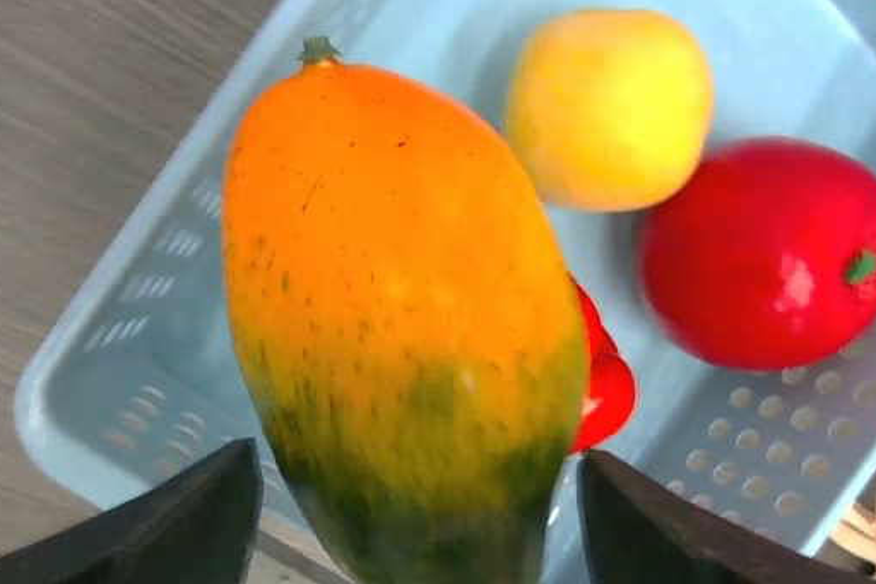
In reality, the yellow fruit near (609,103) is 61 mm wide.
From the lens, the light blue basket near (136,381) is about 200 mm away.
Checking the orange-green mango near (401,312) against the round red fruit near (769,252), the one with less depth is the orange-green mango.
